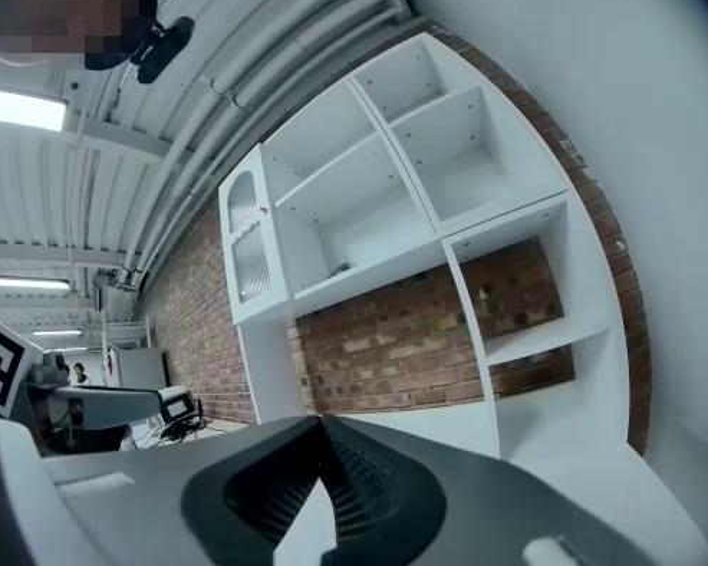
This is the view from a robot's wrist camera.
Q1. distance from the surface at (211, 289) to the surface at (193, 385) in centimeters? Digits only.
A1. 92.9

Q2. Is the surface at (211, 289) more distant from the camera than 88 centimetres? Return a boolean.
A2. true

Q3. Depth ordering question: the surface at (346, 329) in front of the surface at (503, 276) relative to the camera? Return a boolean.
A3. false

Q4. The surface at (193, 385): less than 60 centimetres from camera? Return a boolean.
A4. false

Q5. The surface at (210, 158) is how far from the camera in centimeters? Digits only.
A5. 148.2

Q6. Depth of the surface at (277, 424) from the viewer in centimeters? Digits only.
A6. 8.4

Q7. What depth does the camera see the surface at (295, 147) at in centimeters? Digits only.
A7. 78.1

